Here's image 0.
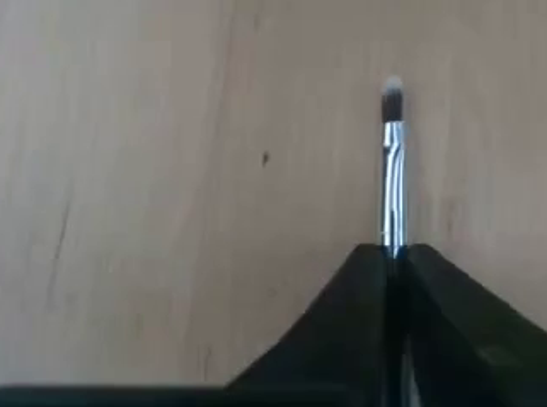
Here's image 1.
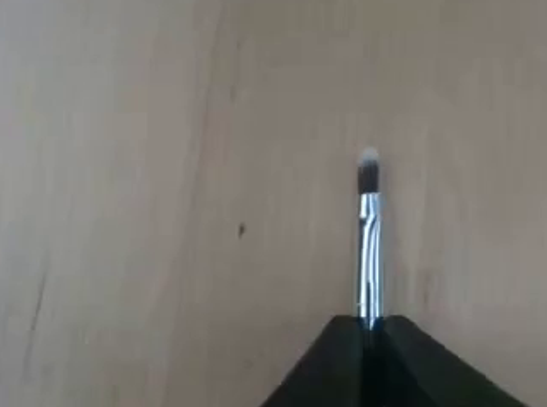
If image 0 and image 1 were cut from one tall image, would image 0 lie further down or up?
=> Down
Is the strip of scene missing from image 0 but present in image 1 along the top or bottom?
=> Top
